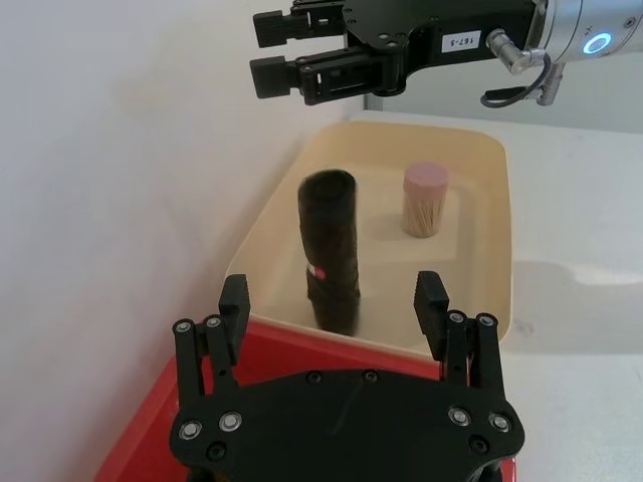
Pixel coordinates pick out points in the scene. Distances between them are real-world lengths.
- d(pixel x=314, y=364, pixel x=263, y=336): 4.7 centimetres
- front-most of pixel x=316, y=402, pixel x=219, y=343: pixel x=316, y=402
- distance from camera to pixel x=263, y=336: 32.0 centimetres
